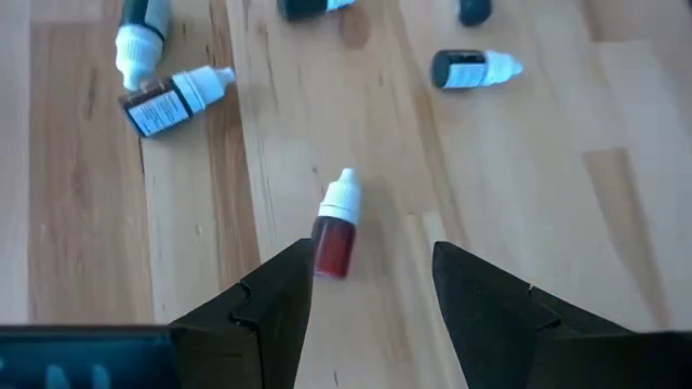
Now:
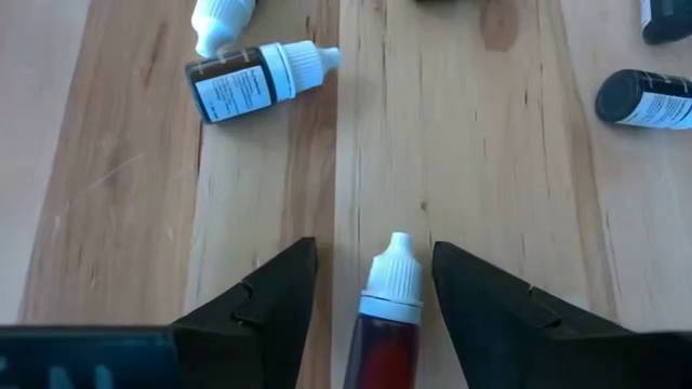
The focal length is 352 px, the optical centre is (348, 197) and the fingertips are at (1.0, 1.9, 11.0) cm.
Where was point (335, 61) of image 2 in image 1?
[231, 77]
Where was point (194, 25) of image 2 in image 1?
[118, 67]
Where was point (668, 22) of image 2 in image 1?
[471, 10]
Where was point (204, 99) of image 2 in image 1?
[137, 121]
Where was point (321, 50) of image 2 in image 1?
[219, 71]
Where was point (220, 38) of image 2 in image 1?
[140, 74]
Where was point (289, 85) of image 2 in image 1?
[198, 101]
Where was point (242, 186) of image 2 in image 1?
[179, 178]
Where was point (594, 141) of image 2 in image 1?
[433, 102]
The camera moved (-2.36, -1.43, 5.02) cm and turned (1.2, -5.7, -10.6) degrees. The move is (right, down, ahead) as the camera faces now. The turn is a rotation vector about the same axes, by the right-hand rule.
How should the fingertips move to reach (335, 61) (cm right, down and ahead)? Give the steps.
Match in image 1: (231, 77)
Lens distortion: small
Without the rotation = (231, 77) rotated by (-1.2, 5.7, 10.6) degrees = (292, 72)
Parallax in x = 292 - 335 = -43 px
Pixels from centre = 292 - 348 = -56 px
Depth = (focal length · move right - pixels from centre · move ahead) / parallax = (352 · (-2.36) - (-56) · 5.02) / (-43) = (-830.72 - (-281.12)) / (-43) = -549.6 / (-43) = 12.8 cm
Right of the camera = (x - centre x) · depth / focal length = (335 - 348) · 12.8 / 352 = -0.5 cm
Down from the camera = (y - centre y) · depth / focal length = (61 - 197) · 12.8 / 352 = -4.9 cm
From the fingertips = (right, down, depth) - fingertips = (-0.5, -4.9, 12.8) - (1.0, 1.9, 11.0) = (-1.5, -6.8, 1.8) cm
Is that point where the fingertips would close? no
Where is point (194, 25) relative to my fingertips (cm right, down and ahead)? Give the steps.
Match in image 1: (118, 67)
Lens distortion: small
Without the rotation = (118, 67) rotated by (-1.2, 5.7, 10.6) degrees = (191, 47)
Parallax in y = 47 - 25 = 22 px
Pixels from centre = 47 - 197 = -150 px
Depth = (focal length · move down - pixels from centre · move ahead) / parallax = (352 · (-1.43) - (-150) · 5.02) / 22 = (-503.36 - (-753)) / 22 = 249.64 / 22 = 11.3 cm
Right of the camera = (x - centre x) · depth / focal length = (194 - 348) · 11.3 / 352 = -4.9 cm
Down from the camera = (y - centre y) · depth / focal length = (25 - 197) · 11.3 / 352 = -5.5 cm
From the fingertips = (right, down, depth) - fingertips = (-4.9, -5.5, 11.3) - (1.0, 1.9, 11.0) = (-5.9, -7.4, 0.3) cm
Is that point where the fingertips would close? no
